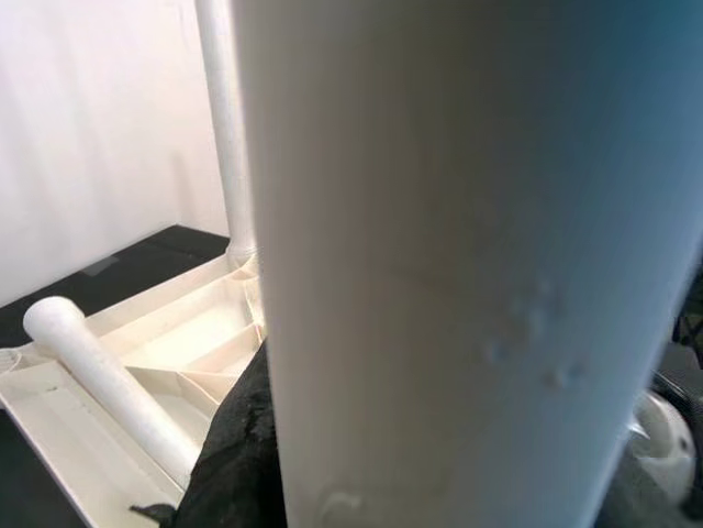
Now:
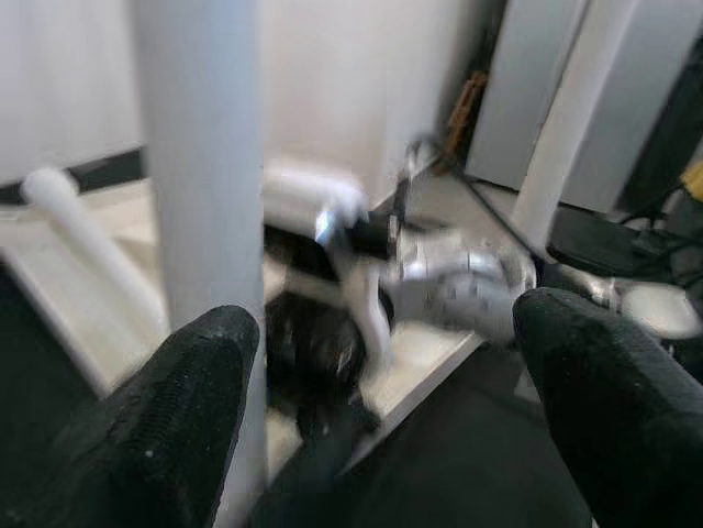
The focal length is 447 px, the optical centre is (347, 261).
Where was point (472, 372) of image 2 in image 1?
hidden
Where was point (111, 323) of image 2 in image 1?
[127, 473]
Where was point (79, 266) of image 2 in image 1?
[91, 405]
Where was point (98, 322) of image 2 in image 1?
[113, 474]
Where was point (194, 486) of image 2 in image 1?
on the gripper
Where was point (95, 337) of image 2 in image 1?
[110, 493]
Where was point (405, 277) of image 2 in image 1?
hidden
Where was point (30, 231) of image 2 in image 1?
[39, 371]
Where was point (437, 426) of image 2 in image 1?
out of view
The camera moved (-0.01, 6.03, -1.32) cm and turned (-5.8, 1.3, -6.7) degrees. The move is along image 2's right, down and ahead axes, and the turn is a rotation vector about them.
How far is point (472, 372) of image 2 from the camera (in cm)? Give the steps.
Match in image 1: hidden, so can't triangulate
Estimated depth ~ 41.5 cm
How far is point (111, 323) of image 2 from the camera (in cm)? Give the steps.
Match in image 1: (127, 473)
Lens distortion: small
Corrected for the turn = (127, 473) rotated by (5.8, -1.3, 6.7) degrees = (103, 396)
Shift in y = 396 - 323 = 73 px
Pixels from centre = 396 - 261 = 135 px
Depth = (focal length * move down - pixels from centre * move ahead) / shift = (447 * 6.03 - 135 * (-1.32)) / 73 = (2695.41 - (-178.2)) / 73 = 2873.61 / 73 = 39.4 cm
